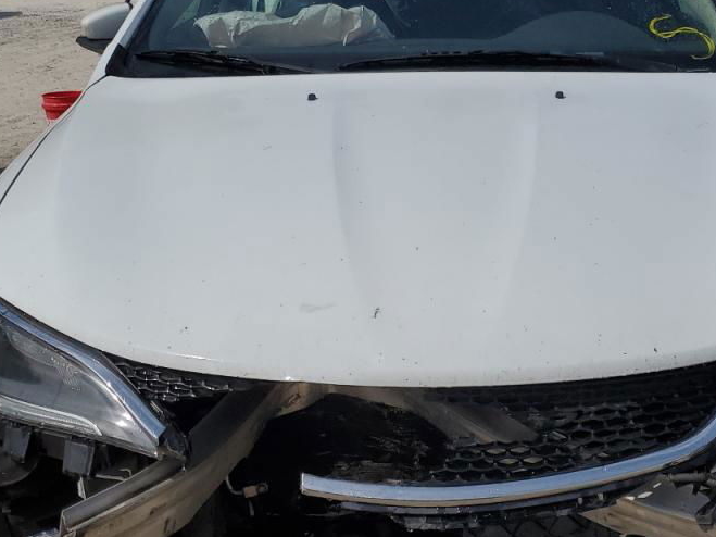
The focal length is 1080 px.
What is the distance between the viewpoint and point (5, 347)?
1973 mm

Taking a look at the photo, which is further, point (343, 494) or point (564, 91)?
point (564, 91)

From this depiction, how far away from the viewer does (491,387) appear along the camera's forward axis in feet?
5.68

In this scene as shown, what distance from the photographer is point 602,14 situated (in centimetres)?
303

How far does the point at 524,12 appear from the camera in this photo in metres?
3.02

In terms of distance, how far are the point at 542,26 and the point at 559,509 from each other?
1.66 metres

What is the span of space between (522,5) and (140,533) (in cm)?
191

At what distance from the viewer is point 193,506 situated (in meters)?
1.82

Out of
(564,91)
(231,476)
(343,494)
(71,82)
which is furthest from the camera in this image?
(71,82)

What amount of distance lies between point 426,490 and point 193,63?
5.27 ft

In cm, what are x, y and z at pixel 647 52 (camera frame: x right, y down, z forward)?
(77, -58, 284)

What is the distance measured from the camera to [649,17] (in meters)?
3.02

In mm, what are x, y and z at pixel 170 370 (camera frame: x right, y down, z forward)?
(-308, 169, 1834)

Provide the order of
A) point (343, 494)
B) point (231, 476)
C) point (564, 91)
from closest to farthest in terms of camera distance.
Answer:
point (343, 494) → point (231, 476) → point (564, 91)

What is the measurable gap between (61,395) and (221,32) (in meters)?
1.52

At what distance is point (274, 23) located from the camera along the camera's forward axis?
3.12m

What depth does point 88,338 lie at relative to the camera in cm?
189

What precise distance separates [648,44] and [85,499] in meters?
1.92

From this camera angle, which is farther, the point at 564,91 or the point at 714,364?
the point at 564,91

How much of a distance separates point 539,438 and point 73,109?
1629 millimetres

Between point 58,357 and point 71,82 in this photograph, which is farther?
point 71,82

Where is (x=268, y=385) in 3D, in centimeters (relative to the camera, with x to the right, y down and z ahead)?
(-15, 20, 183)

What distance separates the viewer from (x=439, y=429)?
1.86m
